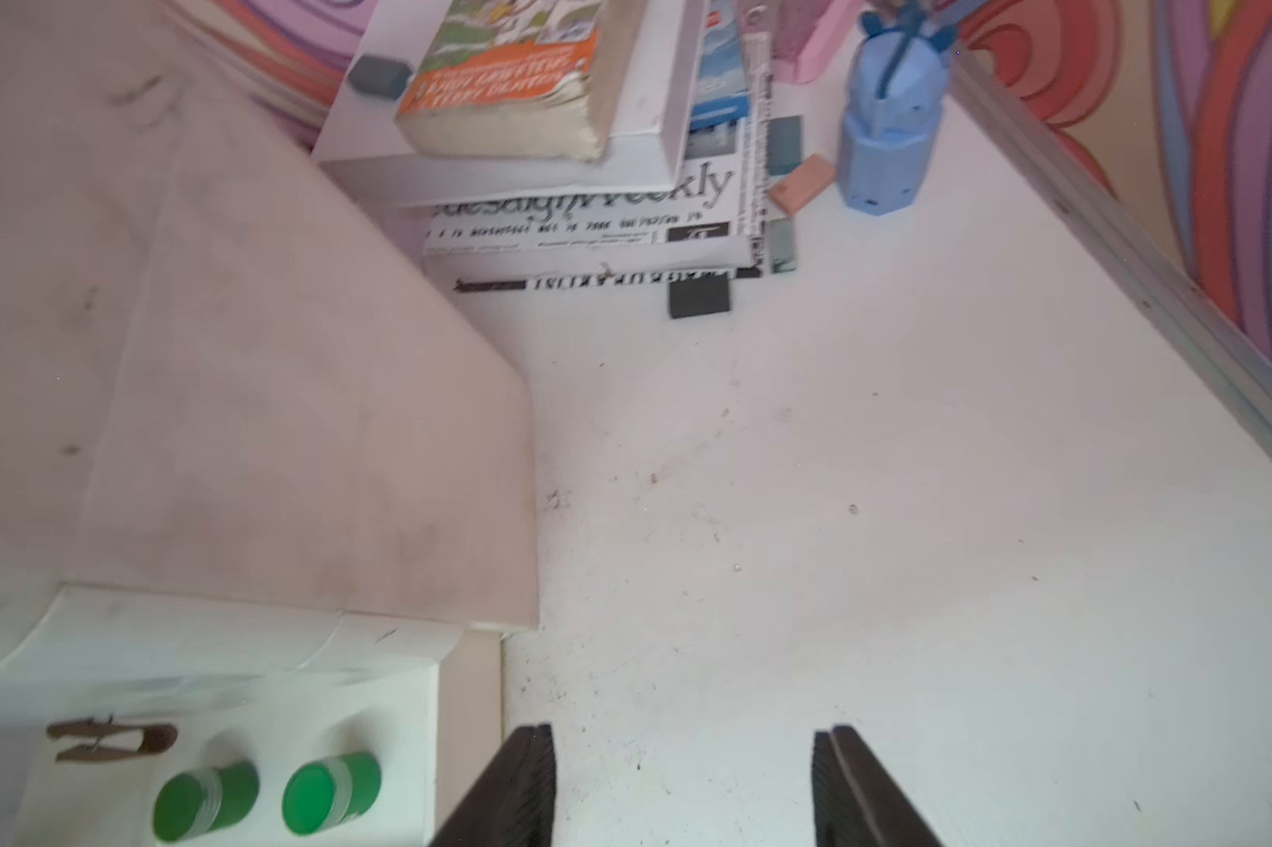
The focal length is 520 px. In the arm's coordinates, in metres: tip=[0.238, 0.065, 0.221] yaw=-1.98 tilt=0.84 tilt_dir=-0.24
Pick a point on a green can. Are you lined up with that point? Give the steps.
Green can: pixel (334, 785)
Where the gripper would land, going straight down: (763, 702)
Error right in the image ≈ -0.238 m
Error up in the image ≈ -0.043 m
Image right, in the arm's axes = (cos(yaw), sin(yaw)) = (cos(-1.98), sin(-1.98)) = (-0.398, -0.917)
Image up, in the arm's axes = (-sin(yaw), cos(yaw)) = (0.917, -0.398)
Move = error right × image right + error up × image up = -0.238 × (-0.398, -0.917) + (-0.043) × (0.917, -0.398) = (0.055, 0.235) m
Goal = tip + move = (0.238, 0.065) + (0.055, 0.235) = (0.293, 0.300) m
Length of the move = √(0.055² + 0.235²) = 0.241 m
Lined up (within 0.02 m)? 0.241 ≥ 0.02, so no
